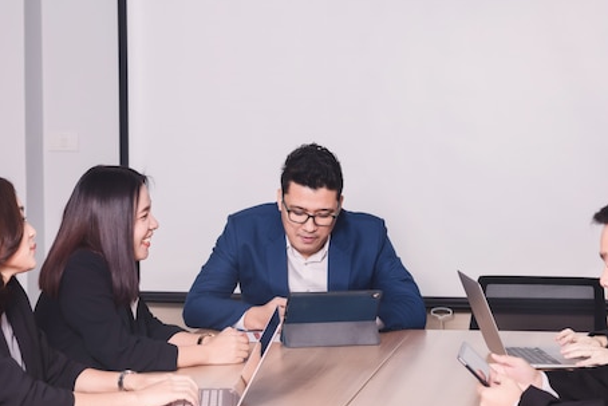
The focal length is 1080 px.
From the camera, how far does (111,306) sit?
3057 millimetres

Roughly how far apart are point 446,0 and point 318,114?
768mm

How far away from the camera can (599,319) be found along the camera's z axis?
3.96 meters

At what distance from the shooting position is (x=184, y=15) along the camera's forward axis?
16.8ft

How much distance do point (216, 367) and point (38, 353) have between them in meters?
0.54

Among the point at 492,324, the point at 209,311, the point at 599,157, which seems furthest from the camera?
the point at 599,157

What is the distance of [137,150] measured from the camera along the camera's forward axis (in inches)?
203

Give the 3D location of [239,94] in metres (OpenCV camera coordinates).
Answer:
(-0.30, -0.50, 5.05)

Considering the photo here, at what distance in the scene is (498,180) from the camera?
15.7 feet

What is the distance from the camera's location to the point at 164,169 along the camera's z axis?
5135 millimetres

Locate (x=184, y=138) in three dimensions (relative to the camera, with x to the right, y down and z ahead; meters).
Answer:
(-0.56, -0.30, 5.11)

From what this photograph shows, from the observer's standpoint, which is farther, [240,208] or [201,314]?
[240,208]

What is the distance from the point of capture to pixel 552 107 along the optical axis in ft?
15.6

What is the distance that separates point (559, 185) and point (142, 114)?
1.97 meters

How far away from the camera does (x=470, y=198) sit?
4.82m

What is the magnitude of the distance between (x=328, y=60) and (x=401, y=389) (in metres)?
2.42

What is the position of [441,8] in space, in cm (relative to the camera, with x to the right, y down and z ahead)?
(61, -87, 483)

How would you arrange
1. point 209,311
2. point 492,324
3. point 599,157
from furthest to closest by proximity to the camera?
point 599,157 > point 209,311 > point 492,324

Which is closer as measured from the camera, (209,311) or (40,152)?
(209,311)

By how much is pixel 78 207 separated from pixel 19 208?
0.50m

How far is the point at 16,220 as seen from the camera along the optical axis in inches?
101

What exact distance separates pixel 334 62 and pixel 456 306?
1.24m

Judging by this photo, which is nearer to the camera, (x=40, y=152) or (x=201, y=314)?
(x=201, y=314)
